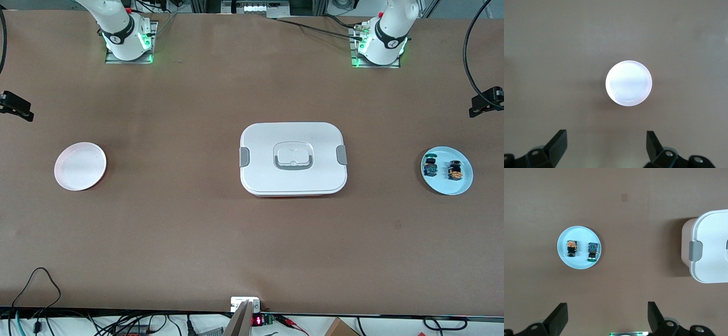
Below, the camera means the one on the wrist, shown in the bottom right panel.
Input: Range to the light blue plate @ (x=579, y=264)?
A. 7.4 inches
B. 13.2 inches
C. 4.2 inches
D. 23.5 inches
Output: D.
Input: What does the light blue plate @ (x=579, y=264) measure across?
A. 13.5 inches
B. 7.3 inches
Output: B.
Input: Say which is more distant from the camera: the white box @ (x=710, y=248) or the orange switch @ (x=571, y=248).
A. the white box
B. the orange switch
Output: B.
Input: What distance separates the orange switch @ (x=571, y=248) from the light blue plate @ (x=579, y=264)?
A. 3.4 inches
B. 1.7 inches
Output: A.
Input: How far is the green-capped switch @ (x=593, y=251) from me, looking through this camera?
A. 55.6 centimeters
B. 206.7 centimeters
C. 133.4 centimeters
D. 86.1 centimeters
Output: A.
